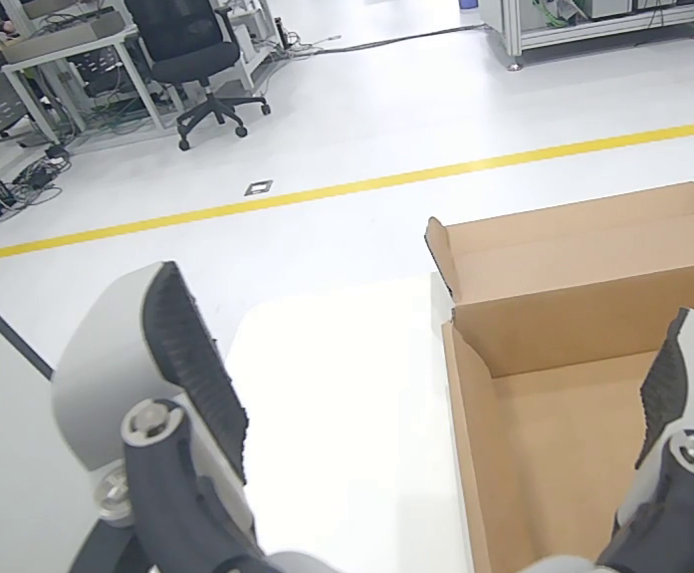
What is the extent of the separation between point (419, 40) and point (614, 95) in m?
1.843

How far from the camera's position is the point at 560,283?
33.2 centimetres

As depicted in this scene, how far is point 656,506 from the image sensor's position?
2.54 inches

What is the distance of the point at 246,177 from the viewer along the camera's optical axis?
99.00 inches

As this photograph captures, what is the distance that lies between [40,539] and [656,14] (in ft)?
11.403

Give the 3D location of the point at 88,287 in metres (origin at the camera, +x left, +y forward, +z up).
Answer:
(1.043, 2.084, -0.004)

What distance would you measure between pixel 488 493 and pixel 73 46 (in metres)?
3.772

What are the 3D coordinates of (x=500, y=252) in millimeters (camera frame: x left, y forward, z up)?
(-152, 458, 34)

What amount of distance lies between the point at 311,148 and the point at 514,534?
99.01 inches

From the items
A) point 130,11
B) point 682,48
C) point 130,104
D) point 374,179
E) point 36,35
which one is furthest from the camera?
point 130,104

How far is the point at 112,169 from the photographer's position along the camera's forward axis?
304.8 centimetres

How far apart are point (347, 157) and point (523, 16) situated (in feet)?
4.819

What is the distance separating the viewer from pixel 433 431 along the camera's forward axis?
1.172 feet

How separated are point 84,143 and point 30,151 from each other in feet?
1.195

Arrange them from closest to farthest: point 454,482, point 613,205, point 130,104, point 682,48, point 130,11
point 454,482 < point 613,205 < point 682,48 < point 130,11 < point 130,104

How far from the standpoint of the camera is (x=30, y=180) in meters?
3.189

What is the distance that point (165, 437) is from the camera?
0.270ft

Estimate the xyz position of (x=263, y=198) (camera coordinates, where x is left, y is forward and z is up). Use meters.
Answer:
(0.385, 2.311, 0.409)

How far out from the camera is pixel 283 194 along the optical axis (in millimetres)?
2295

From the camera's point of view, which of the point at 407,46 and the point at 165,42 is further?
the point at 407,46

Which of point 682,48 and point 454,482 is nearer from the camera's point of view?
point 454,482

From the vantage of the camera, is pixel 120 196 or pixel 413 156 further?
pixel 120 196

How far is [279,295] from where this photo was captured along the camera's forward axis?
1.713 meters
